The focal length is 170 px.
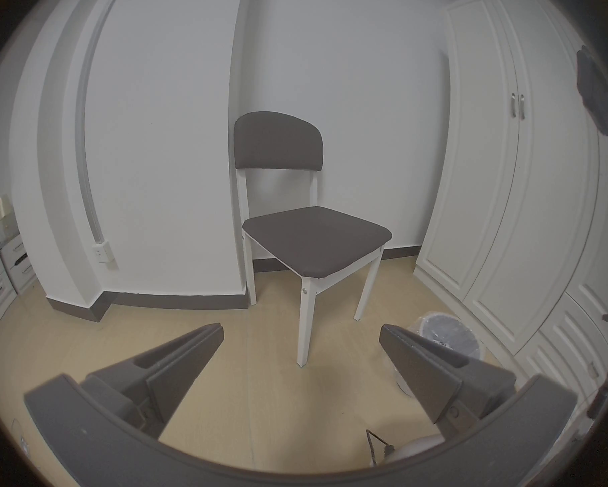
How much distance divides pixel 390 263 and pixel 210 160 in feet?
4.019

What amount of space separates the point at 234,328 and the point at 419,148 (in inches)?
55.78

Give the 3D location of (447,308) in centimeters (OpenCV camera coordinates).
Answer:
(81.6, 36.8, 77.4)

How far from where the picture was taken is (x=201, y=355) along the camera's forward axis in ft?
0.228

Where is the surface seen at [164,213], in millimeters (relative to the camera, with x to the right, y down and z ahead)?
(-495, -106, 500)

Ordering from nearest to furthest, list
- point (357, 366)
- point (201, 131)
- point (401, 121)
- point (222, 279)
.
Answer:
point (201, 131) < point (357, 366) < point (222, 279) < point (401, 121)

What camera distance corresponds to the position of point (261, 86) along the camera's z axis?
23.38 inches

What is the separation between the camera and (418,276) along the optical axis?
3.332 feet

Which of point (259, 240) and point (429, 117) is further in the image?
point (429, 117)

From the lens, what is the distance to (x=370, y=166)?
2.888ft

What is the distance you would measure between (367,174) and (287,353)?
0.951m

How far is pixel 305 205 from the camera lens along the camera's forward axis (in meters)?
0.895

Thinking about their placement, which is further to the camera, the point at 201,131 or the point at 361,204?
the point at 361,204

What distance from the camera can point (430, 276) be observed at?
0.920 meters

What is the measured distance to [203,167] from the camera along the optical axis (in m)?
0.473

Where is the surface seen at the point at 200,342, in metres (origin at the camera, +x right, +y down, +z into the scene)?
(-0.051, 0.049, 0.070)

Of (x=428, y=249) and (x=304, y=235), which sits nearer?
(x=304, y=235)

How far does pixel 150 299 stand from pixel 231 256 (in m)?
0.499

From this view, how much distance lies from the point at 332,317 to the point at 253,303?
374mm

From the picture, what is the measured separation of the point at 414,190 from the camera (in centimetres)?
101.1

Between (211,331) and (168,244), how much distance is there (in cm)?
66.3

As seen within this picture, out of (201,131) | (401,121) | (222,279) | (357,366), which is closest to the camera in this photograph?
(201,131)

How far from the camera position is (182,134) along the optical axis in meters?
0.408
